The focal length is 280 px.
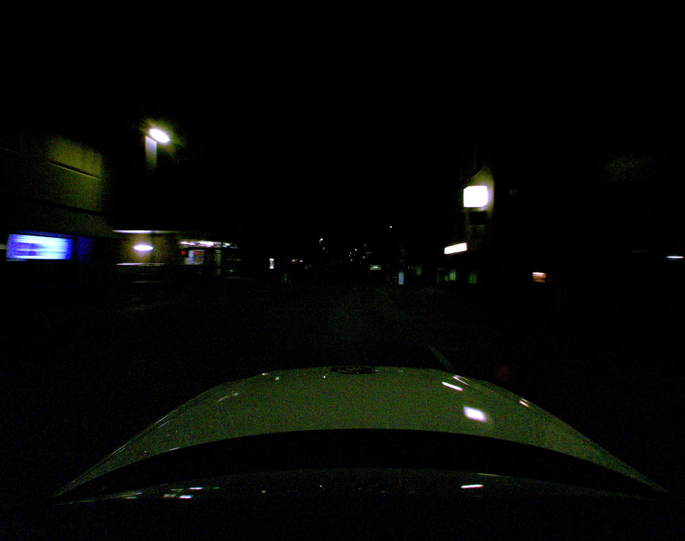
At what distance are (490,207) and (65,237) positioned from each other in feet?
49.7

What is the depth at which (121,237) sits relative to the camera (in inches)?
397

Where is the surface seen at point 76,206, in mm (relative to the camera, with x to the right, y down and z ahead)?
(-8736, -2087, 9316)

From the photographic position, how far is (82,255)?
407 inches

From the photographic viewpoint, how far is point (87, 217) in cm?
952

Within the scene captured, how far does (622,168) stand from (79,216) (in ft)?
46.8

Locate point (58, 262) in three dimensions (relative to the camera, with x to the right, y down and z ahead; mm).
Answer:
(-10307, -304, 10381)

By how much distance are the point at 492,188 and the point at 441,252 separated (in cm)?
783

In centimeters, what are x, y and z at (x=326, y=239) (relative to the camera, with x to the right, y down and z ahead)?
(-235, -492, 4383)

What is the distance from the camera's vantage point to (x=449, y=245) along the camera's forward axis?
1659 centimetres

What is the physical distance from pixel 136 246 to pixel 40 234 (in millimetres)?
13474

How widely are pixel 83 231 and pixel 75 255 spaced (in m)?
2.27

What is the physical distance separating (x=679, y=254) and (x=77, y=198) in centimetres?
1540

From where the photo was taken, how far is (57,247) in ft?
29.7

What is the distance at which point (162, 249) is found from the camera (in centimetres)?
2032

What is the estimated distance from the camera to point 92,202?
9.80 metres

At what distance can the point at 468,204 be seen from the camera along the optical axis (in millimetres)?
13392

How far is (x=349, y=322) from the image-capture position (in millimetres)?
7133
